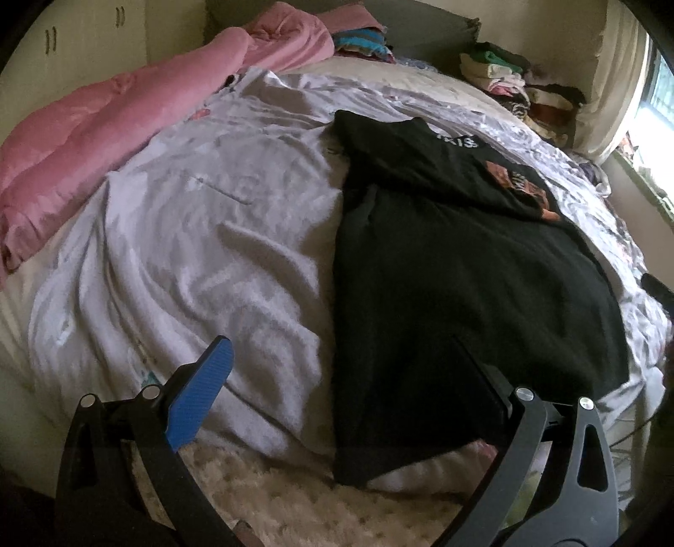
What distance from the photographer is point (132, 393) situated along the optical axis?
0.376 ft

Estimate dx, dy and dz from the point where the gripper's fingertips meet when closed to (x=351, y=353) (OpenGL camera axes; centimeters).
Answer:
(0.9, -1.5, -1.5)

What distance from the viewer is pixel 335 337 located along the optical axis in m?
0.156

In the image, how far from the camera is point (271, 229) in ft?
0.703

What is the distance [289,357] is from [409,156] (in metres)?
0.264

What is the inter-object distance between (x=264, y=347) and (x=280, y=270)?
5.7 centimetres

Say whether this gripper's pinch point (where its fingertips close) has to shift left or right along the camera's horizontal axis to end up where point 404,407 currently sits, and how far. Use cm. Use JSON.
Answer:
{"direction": "right", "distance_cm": 4.1}

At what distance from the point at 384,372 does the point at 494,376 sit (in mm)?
79

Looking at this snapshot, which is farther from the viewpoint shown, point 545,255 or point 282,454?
point 545,255

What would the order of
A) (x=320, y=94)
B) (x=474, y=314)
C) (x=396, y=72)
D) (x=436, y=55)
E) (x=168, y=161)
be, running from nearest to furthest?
(x=474, y=314) → (x=168, y=161) → (x=320, y=94) → (x=396, y=72) → (x=436, y=55)

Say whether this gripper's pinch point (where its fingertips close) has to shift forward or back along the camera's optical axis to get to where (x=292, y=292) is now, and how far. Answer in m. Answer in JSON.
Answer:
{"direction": "forward", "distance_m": 0.041}

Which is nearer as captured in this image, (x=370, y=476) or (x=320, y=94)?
(x=370, y=476)

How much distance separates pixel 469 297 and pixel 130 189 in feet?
1.232

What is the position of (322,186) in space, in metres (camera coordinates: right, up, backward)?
(-0.014, 0.086, -0.264)

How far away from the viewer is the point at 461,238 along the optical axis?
225mm

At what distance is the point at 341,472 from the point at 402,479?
5.4 cm

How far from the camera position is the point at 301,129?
33.3 cm

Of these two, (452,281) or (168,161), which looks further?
(168,161)

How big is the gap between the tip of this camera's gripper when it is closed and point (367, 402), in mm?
46

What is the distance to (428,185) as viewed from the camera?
265 mm

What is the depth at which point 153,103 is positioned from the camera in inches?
11.82

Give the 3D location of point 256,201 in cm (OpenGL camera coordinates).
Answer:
(-7.8, 6.5, -23.9)

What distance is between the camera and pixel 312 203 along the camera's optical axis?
24.2cm

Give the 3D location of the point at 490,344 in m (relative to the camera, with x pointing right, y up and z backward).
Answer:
(0.112, -0.056, -0.160)

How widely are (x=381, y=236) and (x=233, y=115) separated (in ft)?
1.321

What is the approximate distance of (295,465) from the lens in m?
0.122

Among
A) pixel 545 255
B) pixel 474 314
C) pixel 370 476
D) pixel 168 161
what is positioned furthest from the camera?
pixel 168 161
